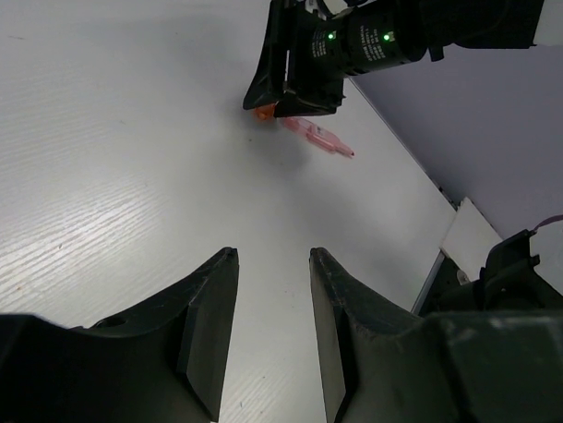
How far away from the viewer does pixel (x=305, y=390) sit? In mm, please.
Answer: ~309 millimetres
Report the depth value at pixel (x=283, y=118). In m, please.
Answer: ~0.46 metres
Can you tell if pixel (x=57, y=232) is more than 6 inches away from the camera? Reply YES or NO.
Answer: YES
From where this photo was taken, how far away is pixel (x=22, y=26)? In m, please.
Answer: ~0.32 metres
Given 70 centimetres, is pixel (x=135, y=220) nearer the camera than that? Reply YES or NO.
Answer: YES
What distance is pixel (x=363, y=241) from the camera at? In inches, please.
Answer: ~18 inches
